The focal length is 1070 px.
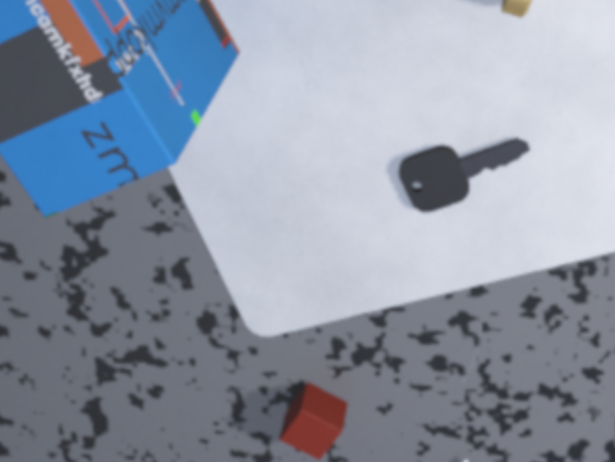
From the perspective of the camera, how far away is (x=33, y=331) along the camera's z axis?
46.1cm

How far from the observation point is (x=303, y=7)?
14.68 inches

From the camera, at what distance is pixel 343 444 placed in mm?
468

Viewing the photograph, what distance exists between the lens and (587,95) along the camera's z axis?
37.2cm

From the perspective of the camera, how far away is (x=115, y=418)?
47.8cm

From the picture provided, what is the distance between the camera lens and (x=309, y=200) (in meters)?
0.41
